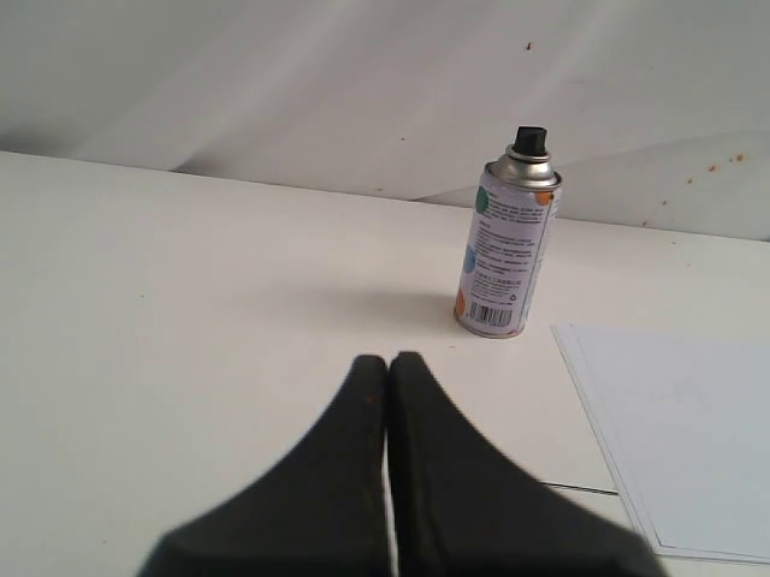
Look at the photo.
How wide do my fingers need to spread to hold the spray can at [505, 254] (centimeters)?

Around 5.8cm, I'd say.

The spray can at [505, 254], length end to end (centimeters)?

It's 16.9cm long.

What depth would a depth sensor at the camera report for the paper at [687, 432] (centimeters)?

Roughly 40.5cm.

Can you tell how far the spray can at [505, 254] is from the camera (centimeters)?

It's about 44.9cm away.

